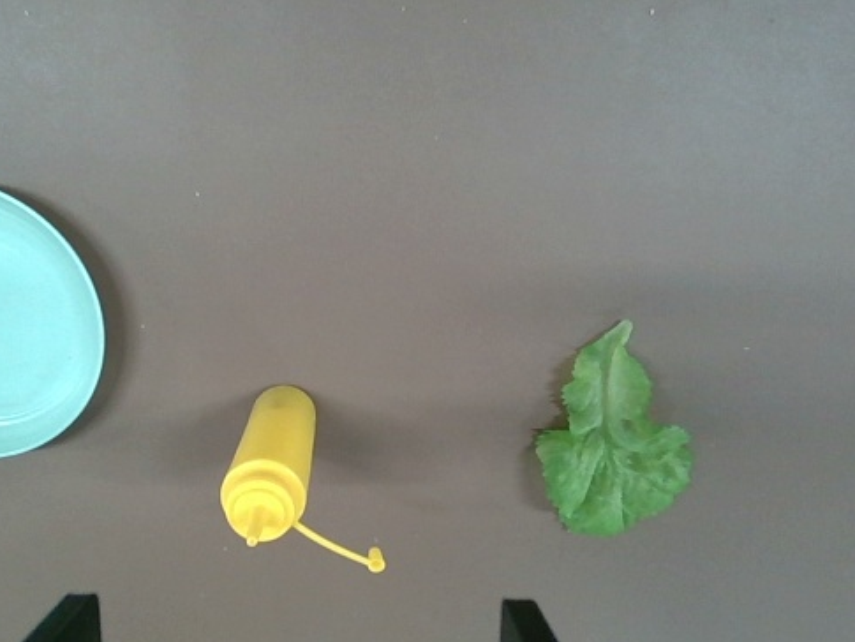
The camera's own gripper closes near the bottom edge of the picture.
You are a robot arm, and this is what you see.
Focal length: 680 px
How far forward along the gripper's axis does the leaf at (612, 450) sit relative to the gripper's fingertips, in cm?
34.7 cm
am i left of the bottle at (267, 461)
no
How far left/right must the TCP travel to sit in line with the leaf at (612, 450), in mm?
212 mm to the right
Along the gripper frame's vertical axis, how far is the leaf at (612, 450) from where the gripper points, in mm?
45 mm down
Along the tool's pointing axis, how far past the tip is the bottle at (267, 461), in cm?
21.6 cm
